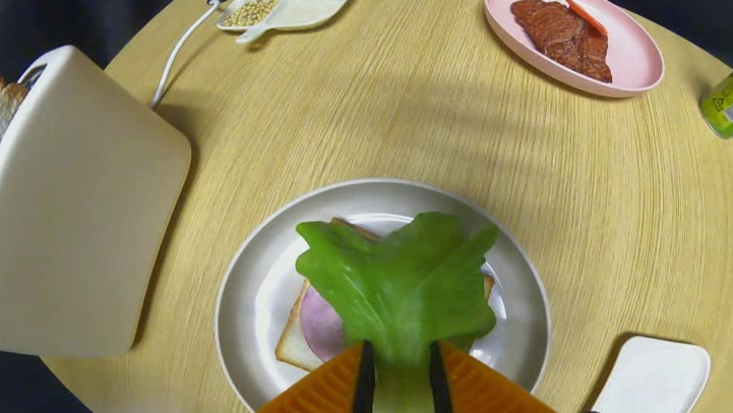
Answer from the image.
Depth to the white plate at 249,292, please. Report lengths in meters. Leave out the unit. 0.207
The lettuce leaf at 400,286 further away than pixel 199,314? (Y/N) N
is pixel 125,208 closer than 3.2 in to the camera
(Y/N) N
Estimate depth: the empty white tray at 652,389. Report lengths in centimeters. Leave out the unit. 14.5
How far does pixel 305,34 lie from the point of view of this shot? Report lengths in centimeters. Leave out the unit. 31.2
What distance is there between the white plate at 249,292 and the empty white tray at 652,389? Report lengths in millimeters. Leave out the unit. 317
